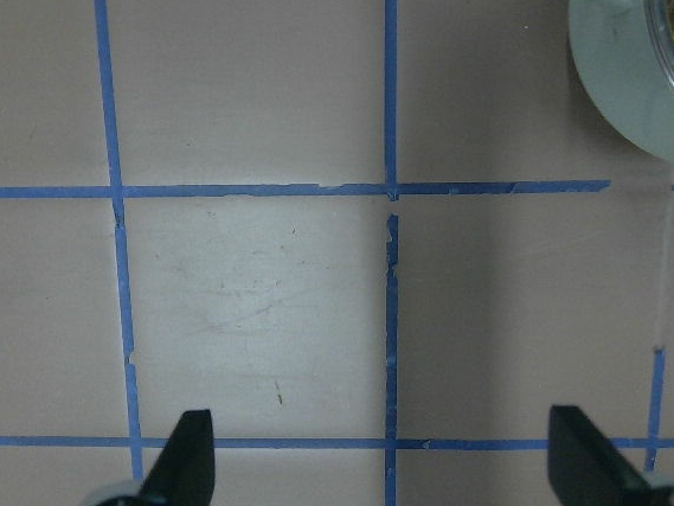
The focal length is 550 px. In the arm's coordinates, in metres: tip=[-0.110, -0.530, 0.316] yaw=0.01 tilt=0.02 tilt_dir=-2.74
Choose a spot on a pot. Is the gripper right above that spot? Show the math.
Pot: at (621, 79)
Going straight down, the gripper lands at: (358, 245)
Error right in the image ≈ 0.174 m
Error up in the image ≈ 0.123 m
Image right, in the arm's axes = (cos(yaw), sin(yaw)) = (cos(0.01), sin(0.01)) = (1.000, 0.010)
Image up, in the arm's axes = (-sin(yaw), cos(yaw)) = (-0.010, 1.000)
Move = error right * image right + error up * image up = 0.174 * (1.000, 0.010) + 0.123 * (-0.010, 1.000) = (0.173, 0.125) m
Goal = tip + move = (-0.110, -0.530) + (0.173, 0.125) = (0.063, -0.405) m
Distance to move = sqrt(0.173^2 + 0.125^2) = 0.213 m
Lined up (within 0.02 m)? 0.213 >= 0.02, so no
